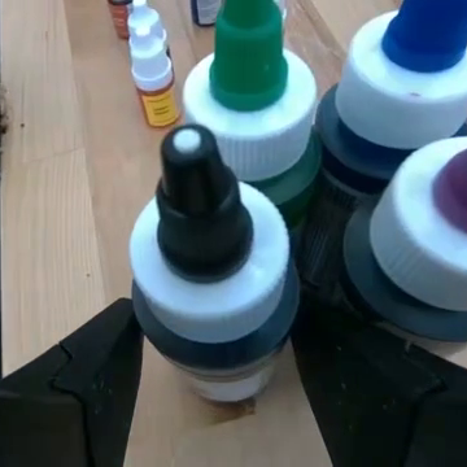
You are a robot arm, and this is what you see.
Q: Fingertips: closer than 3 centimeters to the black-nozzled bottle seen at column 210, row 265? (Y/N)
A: N
